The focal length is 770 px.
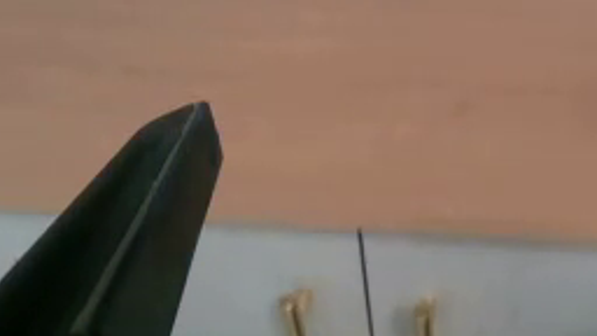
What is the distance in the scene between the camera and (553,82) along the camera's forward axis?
1.501 feet

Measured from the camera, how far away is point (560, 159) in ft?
1.328

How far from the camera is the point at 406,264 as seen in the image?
42.5 centimetres

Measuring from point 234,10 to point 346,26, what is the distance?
0.083 metres

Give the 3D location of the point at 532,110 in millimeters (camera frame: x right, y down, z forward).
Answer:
(138, -34, 439)

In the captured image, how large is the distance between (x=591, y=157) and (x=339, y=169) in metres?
0.138

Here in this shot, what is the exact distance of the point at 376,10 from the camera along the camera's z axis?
1.782ft

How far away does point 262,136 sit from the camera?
17.65 inches

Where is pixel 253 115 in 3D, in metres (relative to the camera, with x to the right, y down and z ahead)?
(-0.025, -0.031, 0.463)

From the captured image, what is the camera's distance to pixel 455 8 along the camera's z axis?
537 millimetres

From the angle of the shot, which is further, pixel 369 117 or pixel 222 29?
pixel 222 29

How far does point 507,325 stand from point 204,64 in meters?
0.252

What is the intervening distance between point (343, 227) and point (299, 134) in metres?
0.073

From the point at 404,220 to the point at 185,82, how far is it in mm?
182

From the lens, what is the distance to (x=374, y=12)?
54.1 cm

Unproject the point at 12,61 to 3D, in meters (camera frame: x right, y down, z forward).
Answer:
(-0.179, -0.068, 0.535)

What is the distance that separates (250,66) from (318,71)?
4.3 cm

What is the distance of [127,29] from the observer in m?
0.552

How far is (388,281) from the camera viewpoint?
17.32 inches
